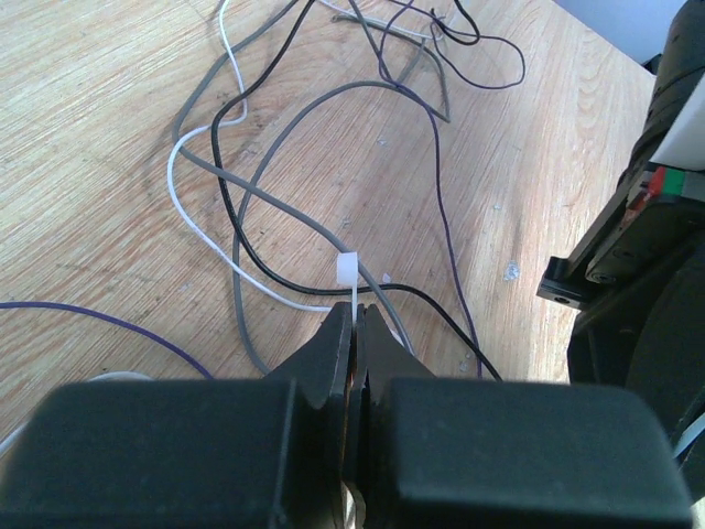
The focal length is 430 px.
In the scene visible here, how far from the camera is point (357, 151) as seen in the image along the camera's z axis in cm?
24.6

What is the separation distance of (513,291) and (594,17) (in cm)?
52.6

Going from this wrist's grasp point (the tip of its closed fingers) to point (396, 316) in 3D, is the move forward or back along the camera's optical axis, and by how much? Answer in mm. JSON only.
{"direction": "forward", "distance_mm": 51}

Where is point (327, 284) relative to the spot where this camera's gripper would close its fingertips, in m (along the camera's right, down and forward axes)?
(-0.005, -0.009, 0.046)

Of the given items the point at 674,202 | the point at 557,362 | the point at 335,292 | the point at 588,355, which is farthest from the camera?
the point at 557,362

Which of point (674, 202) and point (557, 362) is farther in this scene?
point (557, 362)

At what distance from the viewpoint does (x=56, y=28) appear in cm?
20.2

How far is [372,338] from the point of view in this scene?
4.16 inches

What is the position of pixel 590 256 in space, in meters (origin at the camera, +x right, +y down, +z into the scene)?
(0.084, -0.003, 0.151)

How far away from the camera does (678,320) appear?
10.5cm

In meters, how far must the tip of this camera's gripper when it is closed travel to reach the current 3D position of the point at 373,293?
0.056

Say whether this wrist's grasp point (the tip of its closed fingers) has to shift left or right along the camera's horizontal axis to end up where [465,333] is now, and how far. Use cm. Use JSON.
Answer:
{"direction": "right", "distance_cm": 6.2}

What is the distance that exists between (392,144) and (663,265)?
176 mm

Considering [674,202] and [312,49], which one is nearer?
[674,202]

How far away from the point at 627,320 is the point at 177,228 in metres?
0.170

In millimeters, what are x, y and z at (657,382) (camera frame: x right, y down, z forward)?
(83, 32, 116)

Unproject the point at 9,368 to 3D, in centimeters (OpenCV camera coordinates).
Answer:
(-10.7, 3.2, 13.3)

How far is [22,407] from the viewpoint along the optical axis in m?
0.130

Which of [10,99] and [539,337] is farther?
[539,337]

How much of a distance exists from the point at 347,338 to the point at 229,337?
76 mm

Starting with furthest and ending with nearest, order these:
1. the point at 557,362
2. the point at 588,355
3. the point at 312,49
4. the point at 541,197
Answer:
the point at 541,197 > the point at 312,49 > the point at 557,362 > the point at 588,355

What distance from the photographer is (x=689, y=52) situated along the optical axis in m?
0.152

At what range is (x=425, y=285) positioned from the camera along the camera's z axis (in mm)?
219

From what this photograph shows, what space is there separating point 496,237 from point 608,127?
0.240 m

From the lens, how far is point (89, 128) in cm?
18.4

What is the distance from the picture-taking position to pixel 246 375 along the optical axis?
161 mm

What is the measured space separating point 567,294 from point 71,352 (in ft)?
0.601
